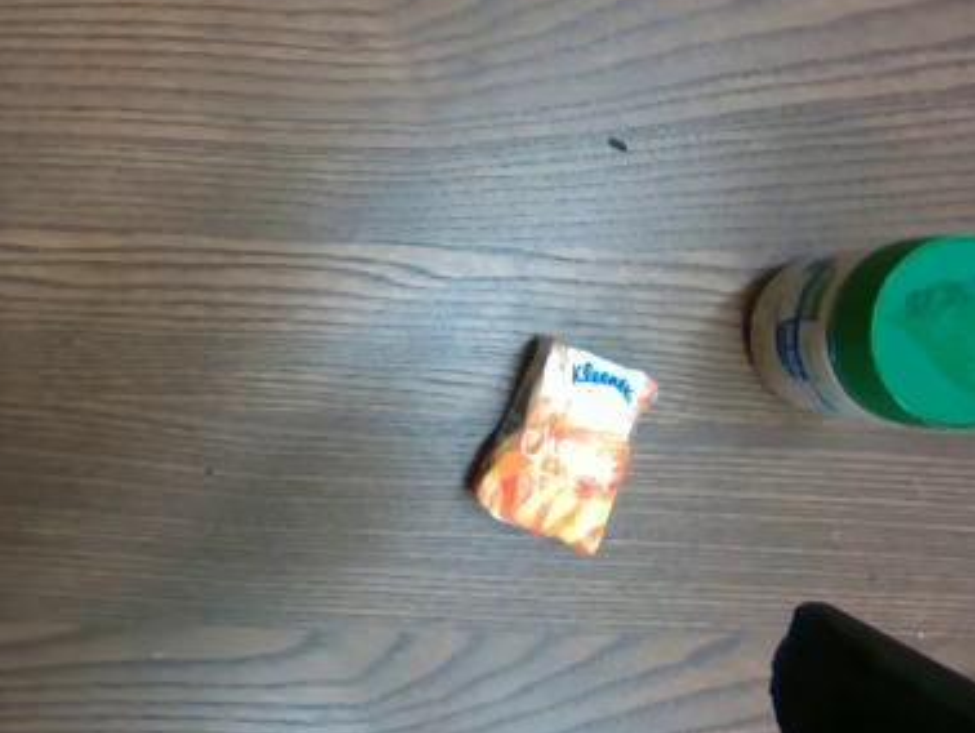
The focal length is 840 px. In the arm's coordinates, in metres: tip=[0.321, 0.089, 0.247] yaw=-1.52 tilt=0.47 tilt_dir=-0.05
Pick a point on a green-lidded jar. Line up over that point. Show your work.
Green-lidded jar: pixel (904, 329)
Where the gripper would land: (337, 431)
Gap right in the image ≈ 0.186 m
Gap up in the image ≈ 0.043 m
Image right, in the arm's axes = (cos(yaw), sin(yaw)) = (cos(-1.52), sin(-1.52)) = (0.051, -0.999)
Image up, in the arm's axes = (-sin(yaw), cos(yaw)) = (0.999, 0.051)
Move = gap right × image right + gap up × image up = 0.186 × (0.051, -0.999) + 0.043 × (0.999, 0.051) = (0.052, -0.184) m
Goal = tip + move = (0.321, 0.089) + (0.052, -0.184) = (0.373, -0.095) m
Length of the move = √(0.052² + (-0.184)²) = 0.191 m
Already lined up (within 0.02 m)? 0.191 ≥ 0.02, so no
